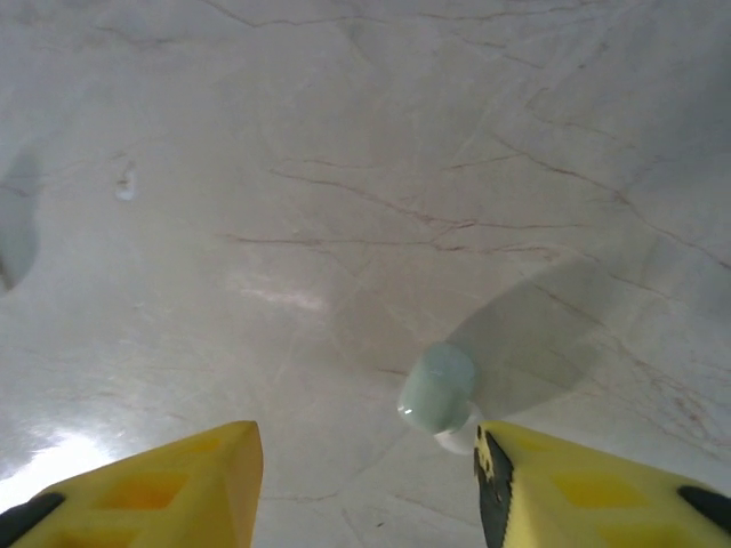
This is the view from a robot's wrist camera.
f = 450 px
Question: Give me the depth of pixel (223, 246). Give it in millimetres.
Answer: Around 117 millimetres.

Question: Range to pixel (264, 31)? Give it in millimetres.
Answer: Around 98 millimetres.

Question: Judging from the image, how far is pixel (536, 369) from pixel (601, 276)? Give it in millimetres.
Answer: Around 25 millimetres.

Question: Pixel (223, 246) is how far from pixel (139, 411)? Give it in millimetres.
Answer: Around 68 millimetres.

Question: So how far away from us is pixel (536, 369) in this picture? Give it in millimetres.
Answer: Around 103 millimetres.

Question: which one closer to camera, pixel (238, 233) or pixel (139, 411)?
Answer: Pixel (238, 233).

Question: In this picture, how far from the camera is pixel (601, 276)? Give it in millimetres.
Answer: Around 93 millimetres.

Question: What's the camera depth reading for pixel (716, 332)? Give it in millimetres.
Answer: Around 90 millimetres.

